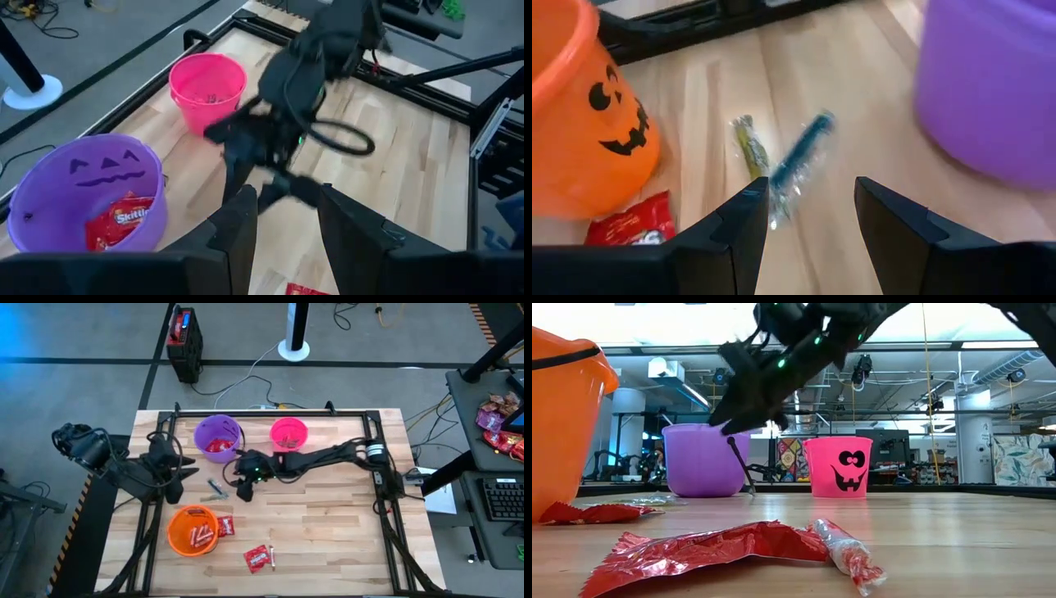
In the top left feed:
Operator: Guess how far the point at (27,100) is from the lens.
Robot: Approx. 1.570 metres
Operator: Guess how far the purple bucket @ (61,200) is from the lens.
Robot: Approx. 0.385 metres
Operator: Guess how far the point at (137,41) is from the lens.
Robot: Approx. 2.051 metres
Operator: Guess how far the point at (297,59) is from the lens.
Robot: Approx. 0.260 metres
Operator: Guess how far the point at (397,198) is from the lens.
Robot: Approx. 0.540 metres
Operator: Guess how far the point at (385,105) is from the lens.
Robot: Approx. 0.698 metres
